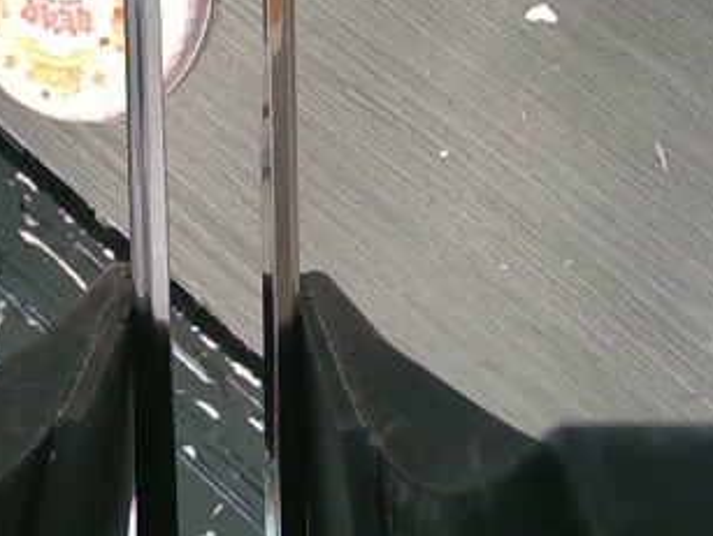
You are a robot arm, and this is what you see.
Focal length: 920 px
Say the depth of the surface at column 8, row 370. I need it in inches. 3.8 inches
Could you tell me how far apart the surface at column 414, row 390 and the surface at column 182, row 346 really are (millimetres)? 348 millimetres
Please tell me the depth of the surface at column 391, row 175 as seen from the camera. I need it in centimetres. 36.9 centimetres
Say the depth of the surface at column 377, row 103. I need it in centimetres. 36.1 centimetres
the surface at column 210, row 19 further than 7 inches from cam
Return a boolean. true
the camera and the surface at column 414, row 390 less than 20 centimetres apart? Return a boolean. true
